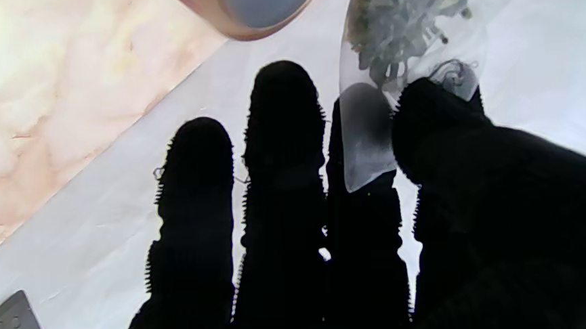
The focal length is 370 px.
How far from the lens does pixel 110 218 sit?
1.333ft

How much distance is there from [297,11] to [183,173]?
13.8 centimetres

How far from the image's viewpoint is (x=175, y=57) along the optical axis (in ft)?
1.372

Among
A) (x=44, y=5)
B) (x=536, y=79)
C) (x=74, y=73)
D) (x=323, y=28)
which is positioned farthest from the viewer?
(x=323, y=28)

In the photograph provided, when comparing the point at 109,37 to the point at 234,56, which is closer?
the point at 109,37

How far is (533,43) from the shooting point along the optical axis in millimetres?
426

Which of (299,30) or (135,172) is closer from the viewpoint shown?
(135,172)

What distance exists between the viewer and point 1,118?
0.321 metres

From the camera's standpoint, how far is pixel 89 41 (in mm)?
331

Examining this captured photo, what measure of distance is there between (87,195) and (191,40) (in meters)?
0.199

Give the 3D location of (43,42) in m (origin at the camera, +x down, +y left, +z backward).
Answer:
(-0.095, 0.192, -0.303)

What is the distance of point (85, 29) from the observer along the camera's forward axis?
1.052 feet

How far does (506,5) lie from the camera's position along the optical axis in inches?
17.52

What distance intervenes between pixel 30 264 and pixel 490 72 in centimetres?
54.0

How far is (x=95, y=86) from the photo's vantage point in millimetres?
370

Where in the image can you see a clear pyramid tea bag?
(399,25)

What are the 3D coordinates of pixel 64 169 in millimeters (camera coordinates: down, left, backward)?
(4, 234, -411)

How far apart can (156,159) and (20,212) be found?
13.6 centimetres
